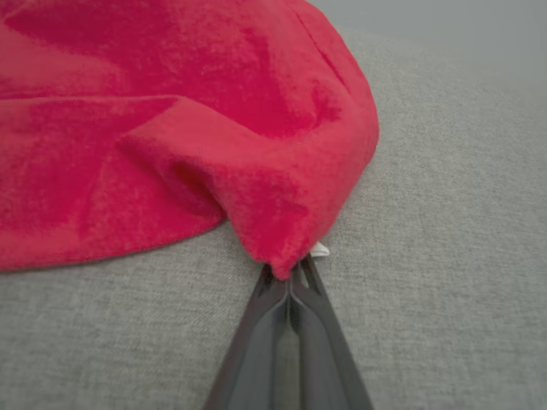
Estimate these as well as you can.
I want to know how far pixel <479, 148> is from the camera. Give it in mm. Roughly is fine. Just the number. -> 166
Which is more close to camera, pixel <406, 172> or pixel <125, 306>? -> pixel <125, 306>
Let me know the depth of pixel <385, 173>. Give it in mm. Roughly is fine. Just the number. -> 135
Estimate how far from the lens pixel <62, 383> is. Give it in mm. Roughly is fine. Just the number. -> 68
